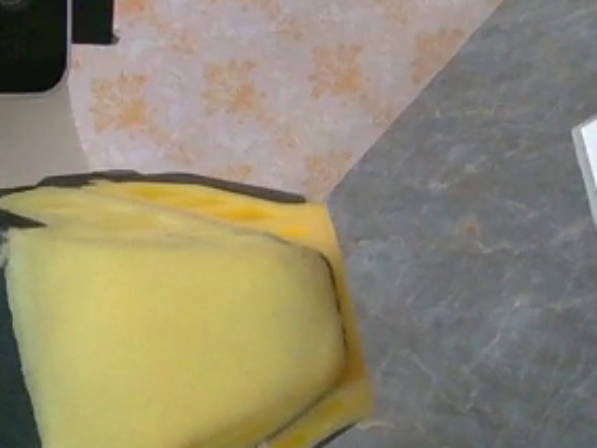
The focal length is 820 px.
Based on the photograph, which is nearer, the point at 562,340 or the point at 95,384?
the point at 95,384

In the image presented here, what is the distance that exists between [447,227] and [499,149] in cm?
6.0

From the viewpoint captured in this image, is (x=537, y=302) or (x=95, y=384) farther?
(x=537, y=302)

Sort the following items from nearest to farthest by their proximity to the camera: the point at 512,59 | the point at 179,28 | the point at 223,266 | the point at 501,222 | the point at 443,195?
the point at 223,266 → the point at 501,222 → the point at 443,195 → the point at 512,59 → the point at 179,28

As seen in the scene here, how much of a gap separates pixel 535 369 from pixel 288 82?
378 mm

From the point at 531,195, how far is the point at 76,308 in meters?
0.417

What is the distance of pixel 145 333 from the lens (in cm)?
9.0

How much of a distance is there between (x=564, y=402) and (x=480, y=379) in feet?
0.170

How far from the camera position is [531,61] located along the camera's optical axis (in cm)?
56.3

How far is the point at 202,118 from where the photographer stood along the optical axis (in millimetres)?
690

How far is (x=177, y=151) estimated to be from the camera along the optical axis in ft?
2.273

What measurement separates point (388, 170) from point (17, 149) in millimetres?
470

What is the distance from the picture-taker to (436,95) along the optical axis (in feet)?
2.060

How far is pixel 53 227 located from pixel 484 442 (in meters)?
0.329

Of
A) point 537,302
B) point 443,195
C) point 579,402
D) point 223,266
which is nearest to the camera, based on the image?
point 223,266

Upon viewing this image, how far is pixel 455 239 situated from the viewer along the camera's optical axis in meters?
0.502

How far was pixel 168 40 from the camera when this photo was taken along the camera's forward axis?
659mm

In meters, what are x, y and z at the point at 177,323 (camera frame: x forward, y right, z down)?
(0.089, -0.013, 0.011)

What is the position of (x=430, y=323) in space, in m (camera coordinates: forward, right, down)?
(0.471, 0.073, 0.056)

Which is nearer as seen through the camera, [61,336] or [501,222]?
[61,336]

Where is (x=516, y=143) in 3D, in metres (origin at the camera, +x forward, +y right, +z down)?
(0.517, 0.132, -0.050)

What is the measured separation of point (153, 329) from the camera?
8.9 centimetres

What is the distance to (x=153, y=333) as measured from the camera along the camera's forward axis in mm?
89
